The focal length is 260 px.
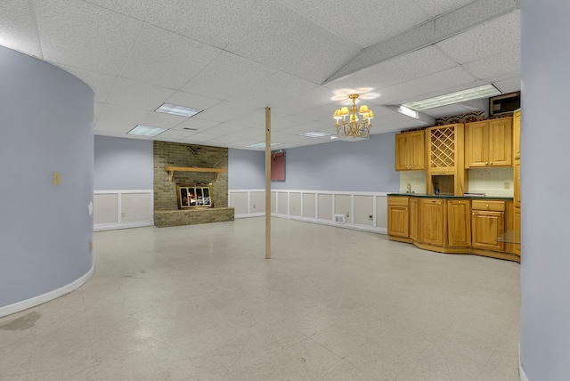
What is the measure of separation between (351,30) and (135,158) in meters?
7.48

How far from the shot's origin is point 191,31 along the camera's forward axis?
238 cm

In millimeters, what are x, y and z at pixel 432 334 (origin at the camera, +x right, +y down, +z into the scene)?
(1260, 1229, 2229)

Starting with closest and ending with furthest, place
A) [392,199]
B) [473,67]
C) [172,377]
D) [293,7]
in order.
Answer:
[172,377] → [293,7] → [473,67] → [392,199]

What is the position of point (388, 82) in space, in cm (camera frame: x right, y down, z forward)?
(139, -145, 349)

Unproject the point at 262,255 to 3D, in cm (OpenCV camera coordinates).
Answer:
(-41, 119, 474)

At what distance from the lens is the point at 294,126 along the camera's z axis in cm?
628

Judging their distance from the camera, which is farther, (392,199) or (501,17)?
(392,199)

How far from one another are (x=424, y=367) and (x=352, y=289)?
137 cm

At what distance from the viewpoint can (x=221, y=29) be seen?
2.36 m

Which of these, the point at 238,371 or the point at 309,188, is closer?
the point at 238,371

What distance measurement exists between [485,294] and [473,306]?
0.51 m

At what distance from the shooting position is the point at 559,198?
1253mm

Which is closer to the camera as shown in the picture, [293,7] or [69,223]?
[293,7]

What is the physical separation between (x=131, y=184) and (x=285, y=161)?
5.30 meters

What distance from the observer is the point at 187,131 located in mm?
6734

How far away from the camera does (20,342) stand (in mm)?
2115

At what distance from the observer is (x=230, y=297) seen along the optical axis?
2.96 meters

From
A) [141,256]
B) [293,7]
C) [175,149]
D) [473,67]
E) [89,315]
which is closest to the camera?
[293,7]

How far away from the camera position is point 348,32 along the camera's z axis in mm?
2461

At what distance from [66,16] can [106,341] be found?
2.67m

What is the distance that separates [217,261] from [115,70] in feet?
10.0

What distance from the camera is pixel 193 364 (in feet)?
6.04
